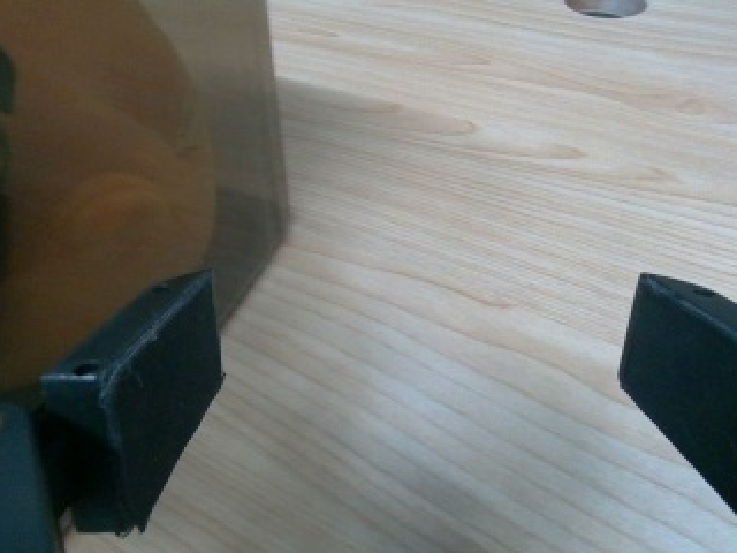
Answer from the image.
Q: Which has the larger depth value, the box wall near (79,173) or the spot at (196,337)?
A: The box wall near (79,173)
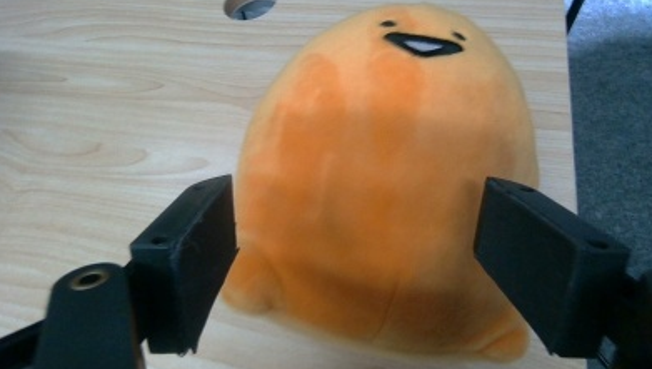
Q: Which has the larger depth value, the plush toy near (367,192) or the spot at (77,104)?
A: The spot at (77,104)
